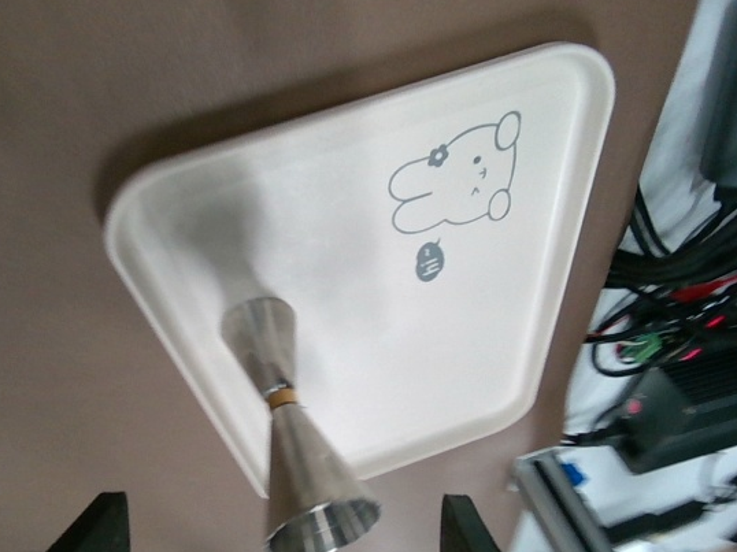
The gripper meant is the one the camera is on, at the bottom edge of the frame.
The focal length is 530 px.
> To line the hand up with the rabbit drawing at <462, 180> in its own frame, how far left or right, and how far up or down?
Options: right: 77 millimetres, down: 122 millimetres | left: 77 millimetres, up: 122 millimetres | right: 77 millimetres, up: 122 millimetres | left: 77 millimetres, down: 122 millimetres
right: 77 millimetres, up: 122 millimetres
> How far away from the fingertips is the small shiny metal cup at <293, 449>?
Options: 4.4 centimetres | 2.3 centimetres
4.4 centimetres
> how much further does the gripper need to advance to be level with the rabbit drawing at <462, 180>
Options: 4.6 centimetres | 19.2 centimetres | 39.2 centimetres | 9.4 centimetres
9.4 centimetres
